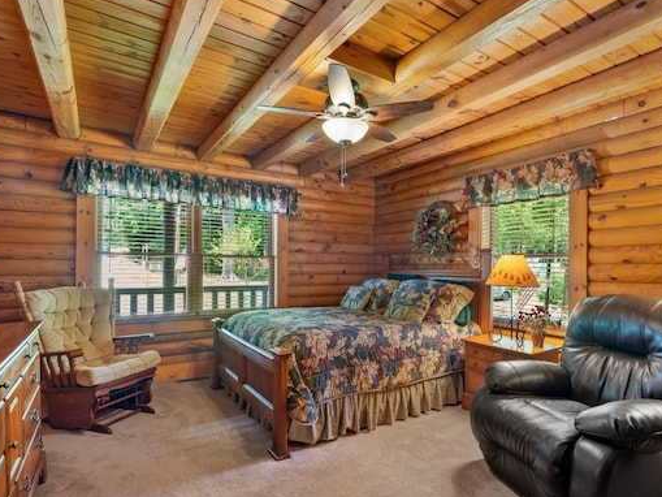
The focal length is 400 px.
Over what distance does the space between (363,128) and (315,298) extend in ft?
9.98

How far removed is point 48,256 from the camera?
13.0ft

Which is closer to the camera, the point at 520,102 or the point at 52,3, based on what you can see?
the point at 52,3

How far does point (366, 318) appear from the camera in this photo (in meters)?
3.78

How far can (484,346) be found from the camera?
3.18 m

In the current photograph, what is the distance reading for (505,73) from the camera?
2.59 meters

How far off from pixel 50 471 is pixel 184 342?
2034mm

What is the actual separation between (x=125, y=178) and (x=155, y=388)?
212 centimetres

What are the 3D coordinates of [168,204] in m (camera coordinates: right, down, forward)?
(-1.76, -0.47, 4.52)

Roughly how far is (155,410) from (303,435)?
151 cm

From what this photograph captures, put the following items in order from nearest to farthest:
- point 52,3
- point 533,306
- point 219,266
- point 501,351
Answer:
point 52,3 < point 501,351 < point 533,306 < point 219,266

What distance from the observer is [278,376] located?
2636 millimetres

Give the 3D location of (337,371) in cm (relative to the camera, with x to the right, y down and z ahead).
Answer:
(5, 89, 288)

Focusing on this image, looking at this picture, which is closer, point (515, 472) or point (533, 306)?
point (515, 472)

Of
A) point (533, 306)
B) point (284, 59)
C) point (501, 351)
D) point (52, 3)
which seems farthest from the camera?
point (533, 306)

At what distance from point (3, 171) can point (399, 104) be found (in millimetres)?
3601

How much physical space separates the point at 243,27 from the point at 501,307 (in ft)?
10.8

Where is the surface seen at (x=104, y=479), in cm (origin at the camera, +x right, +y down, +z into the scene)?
(-131, 135, 239)

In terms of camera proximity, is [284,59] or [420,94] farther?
[420,94]

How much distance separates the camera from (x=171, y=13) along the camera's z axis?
2235mm

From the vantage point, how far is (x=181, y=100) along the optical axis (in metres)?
3.40

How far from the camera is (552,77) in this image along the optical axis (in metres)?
2.51

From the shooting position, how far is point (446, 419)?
316 centimetres
